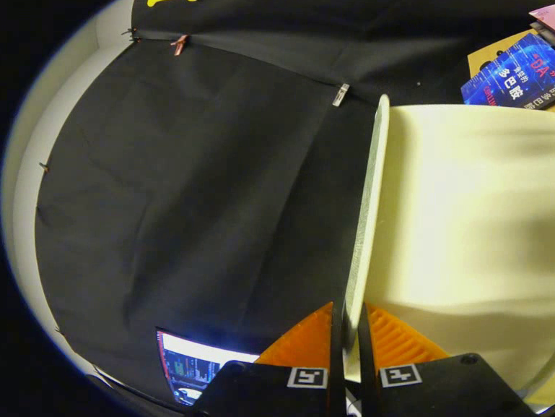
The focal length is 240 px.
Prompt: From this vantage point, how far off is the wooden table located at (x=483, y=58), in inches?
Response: 12.0 in.

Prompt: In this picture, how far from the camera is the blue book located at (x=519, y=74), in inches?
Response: 6.4 in.

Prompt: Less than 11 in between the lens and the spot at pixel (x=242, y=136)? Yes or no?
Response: No.

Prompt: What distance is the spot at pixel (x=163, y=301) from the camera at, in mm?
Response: 622 mm.

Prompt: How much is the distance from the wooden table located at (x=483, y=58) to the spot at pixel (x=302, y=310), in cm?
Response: 97.4 cm.

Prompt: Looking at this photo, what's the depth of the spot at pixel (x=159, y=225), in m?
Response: 0.639 m.

